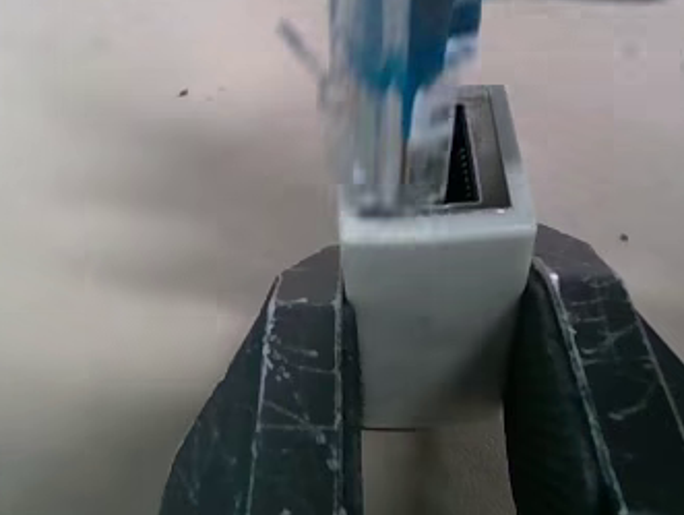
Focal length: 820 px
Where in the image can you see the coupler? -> [432, 263]
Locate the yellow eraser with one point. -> This image doesn't seem to have a yellow eraser in it.
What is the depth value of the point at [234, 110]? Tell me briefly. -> In this image, the depth of the point at [234, 110] is roughly 5 inches.
